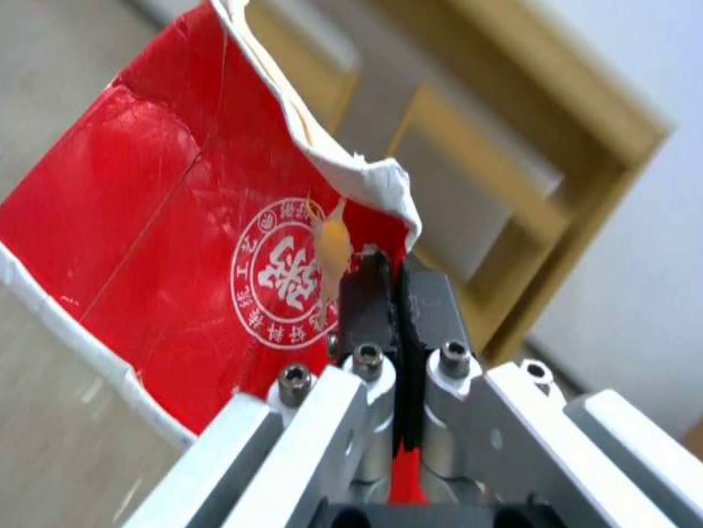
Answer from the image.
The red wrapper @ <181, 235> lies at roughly 0.181 m from the camera.
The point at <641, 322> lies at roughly 1.562 m from the camera.
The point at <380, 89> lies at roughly 1.367 m from the camera.
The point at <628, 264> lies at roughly 1.502 m from the camera.
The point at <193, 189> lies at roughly 0.185 m from the camera.
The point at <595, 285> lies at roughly 1.548 m from the camera.
